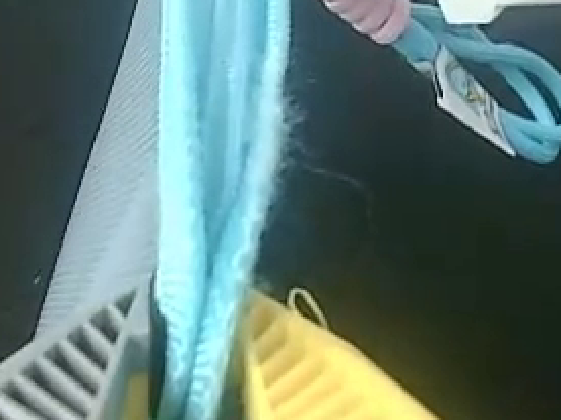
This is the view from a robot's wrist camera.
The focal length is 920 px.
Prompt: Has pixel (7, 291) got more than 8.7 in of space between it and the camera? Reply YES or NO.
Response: YES.

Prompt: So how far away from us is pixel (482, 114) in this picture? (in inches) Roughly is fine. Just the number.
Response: 9

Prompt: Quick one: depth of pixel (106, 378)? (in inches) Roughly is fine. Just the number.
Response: 4

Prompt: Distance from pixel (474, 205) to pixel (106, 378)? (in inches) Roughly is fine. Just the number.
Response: 10

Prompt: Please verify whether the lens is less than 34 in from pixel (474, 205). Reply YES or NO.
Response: YES.

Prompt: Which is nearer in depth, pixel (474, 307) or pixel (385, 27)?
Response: pixel (385, 27)

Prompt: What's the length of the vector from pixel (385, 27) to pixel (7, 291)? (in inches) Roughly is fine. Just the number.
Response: 10

